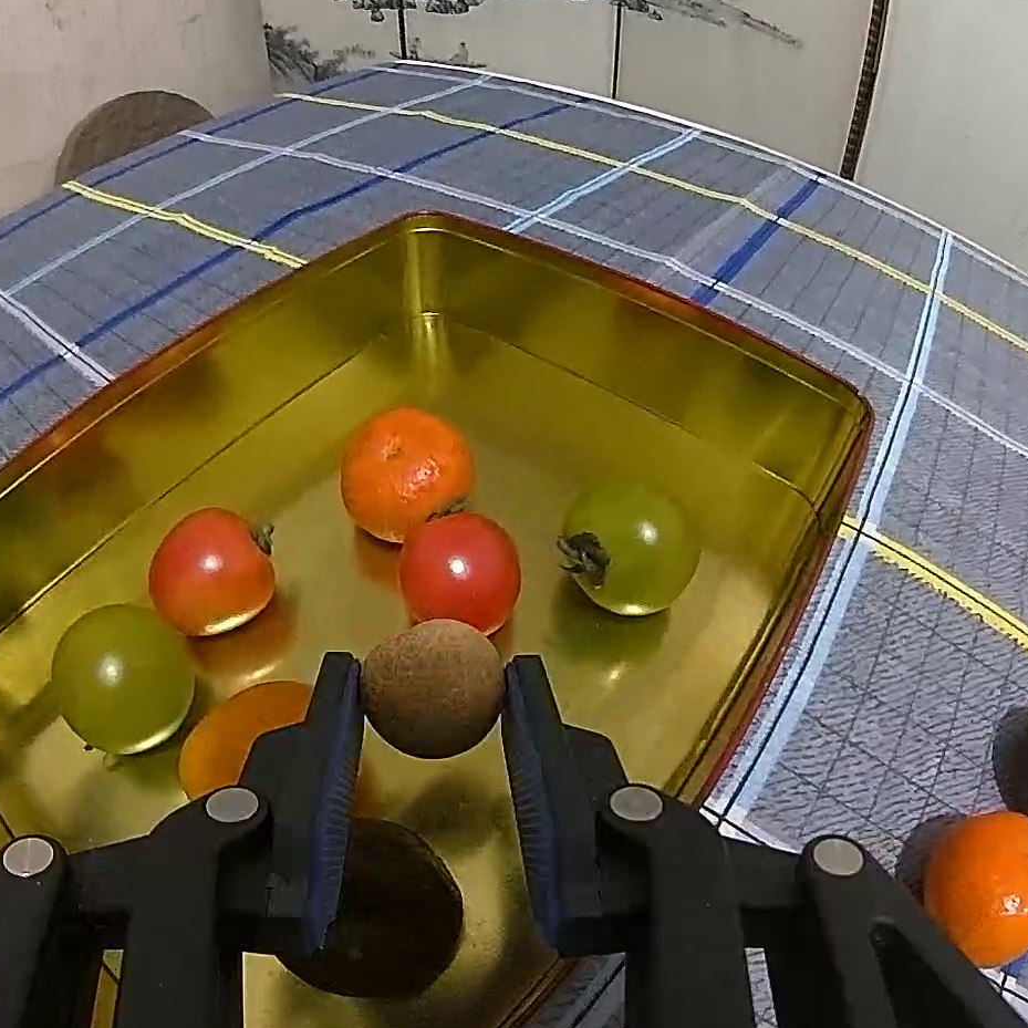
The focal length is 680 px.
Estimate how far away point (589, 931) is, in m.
0.064
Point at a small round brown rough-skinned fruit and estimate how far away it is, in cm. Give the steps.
Position in the image: (431, 688)
Opposite edges: (432, 621), (432, 759)
Apparent span = 759 - 621 = 138 px
Real span ≈ 2.4 cm
Distance = focal length × real span / apparent span = 680 × 2.4 / 138 = 11.8 cm
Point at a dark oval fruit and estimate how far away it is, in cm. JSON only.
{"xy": [401, 901], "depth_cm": 10.9}
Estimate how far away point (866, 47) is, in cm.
51.1
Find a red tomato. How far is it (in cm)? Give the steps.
Position in the image: (460, 571)
Opposite edges: (399, 558), (520, 579)
Apparent span = √((520 - 399)² + (579 - 558)²) = 123 px
Real span ≈ 3.0 cm
Distance = focal length × real span / apparent span = 680 × 3.0 / 123 = 16.6 cm
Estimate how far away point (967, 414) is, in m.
0.226
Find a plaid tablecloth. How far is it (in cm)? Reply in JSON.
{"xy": [987, 436], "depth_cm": 21.8}
